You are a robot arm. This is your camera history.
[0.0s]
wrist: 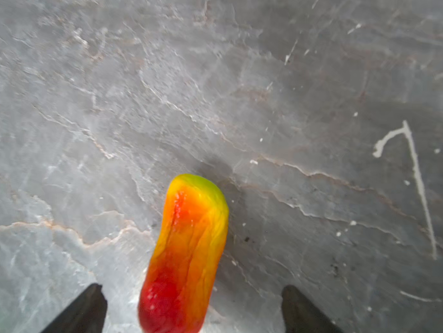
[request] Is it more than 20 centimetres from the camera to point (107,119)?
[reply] no
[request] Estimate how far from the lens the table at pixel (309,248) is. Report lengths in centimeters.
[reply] It's 12.8 centimetres away.
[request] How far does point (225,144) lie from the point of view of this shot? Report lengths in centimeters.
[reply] Estimated at 14.2 centimetres.
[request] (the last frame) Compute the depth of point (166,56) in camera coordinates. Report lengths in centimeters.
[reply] 15.7 centimetres, roughly.
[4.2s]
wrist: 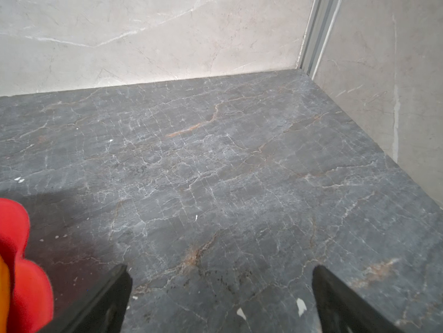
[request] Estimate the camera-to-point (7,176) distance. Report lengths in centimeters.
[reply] Its depth is about 23.3 centimetres.
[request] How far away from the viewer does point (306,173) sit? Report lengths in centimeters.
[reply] 22.8 centimetres, roughly.
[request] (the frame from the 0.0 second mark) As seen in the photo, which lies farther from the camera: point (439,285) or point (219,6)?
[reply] Farther: point (219,6)
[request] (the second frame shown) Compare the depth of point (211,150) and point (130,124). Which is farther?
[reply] That would be point (130,124).
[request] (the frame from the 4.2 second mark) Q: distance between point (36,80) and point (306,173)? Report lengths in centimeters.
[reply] Around 50.4 centimetres, point to point.
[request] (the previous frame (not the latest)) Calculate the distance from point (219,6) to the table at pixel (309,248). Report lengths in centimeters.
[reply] Close to 16.2 centimetres.
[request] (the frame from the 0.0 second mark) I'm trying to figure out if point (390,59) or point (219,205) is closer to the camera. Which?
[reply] Point (219,205) sits closer.
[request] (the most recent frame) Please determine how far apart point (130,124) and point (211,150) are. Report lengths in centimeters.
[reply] They're about 14.2 centimetres apart.
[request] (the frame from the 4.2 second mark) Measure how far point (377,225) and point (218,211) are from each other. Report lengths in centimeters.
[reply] About 16.2 centimetres, straight-line.
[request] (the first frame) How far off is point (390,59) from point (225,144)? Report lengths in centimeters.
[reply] Around 10.7 centimetres.
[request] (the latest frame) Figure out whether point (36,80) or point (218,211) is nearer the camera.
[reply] Point (218,211) is in front.
